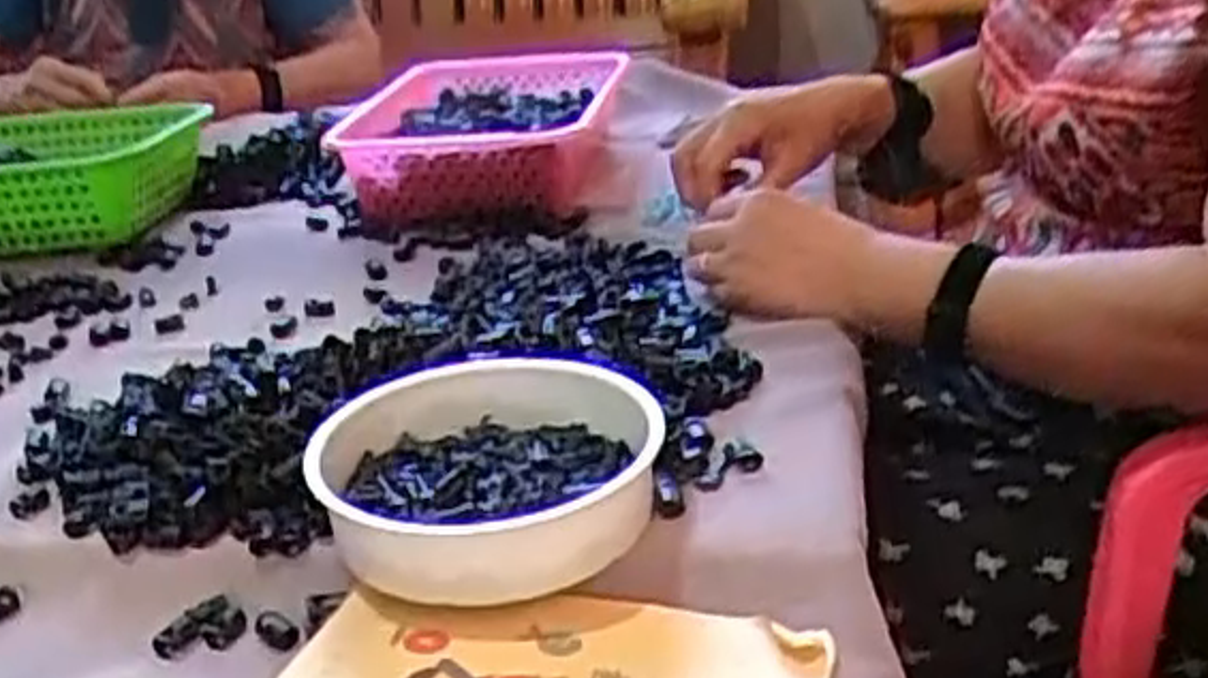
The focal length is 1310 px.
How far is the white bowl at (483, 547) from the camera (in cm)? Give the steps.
Edge pixels: (302, 476), (653, 476)
Real size ≈ 16.7 cm
Size in the image = 653 − 302 = 351 px
Distance = focal length × real size / size in the image = 1310 × 16.7 / 351 = 62.3 cm
